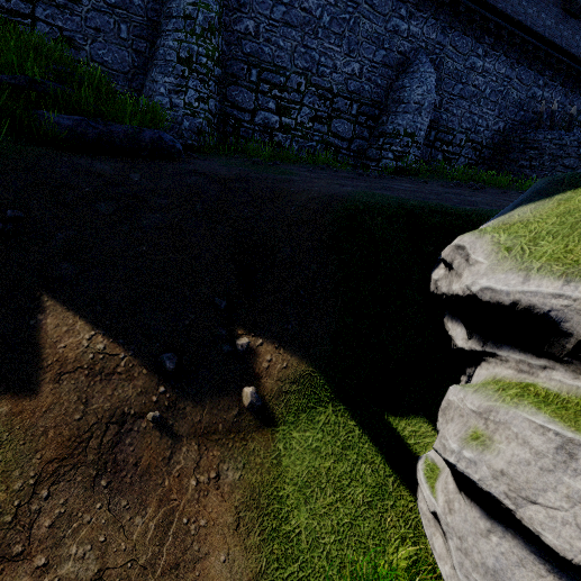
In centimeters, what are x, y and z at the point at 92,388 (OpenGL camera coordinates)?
(-260, -127, -455)

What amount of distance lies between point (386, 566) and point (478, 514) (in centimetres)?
157

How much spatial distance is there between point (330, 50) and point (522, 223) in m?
14.7

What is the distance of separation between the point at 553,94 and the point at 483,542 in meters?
25.8

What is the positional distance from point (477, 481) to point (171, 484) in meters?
3.34

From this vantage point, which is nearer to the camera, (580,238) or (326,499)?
(580,238)

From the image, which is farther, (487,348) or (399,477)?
(399,477)

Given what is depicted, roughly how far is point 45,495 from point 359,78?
1793 cm

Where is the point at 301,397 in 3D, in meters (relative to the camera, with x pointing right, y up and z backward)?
(0.15, -1.66, -5.66)

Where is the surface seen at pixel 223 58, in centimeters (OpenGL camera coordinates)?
(-266, 893, -1359)

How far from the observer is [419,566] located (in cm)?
456

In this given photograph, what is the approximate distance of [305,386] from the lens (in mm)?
5728

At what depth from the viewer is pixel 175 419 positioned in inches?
191

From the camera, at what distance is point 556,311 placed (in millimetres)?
2953

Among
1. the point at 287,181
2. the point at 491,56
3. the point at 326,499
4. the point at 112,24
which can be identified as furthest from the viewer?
the point at 491,56

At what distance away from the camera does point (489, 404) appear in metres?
3.25

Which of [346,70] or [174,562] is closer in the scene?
[174,562]

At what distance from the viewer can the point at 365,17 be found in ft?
49.7

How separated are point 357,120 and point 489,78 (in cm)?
786

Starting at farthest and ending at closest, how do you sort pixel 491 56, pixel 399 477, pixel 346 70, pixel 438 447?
pixel 491 56
pixel 346 70
pixel 399 477
pixel 438 447

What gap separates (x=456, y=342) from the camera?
4.47 metres

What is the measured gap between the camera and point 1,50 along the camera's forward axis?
24.5 ft

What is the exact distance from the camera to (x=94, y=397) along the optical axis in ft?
14.8
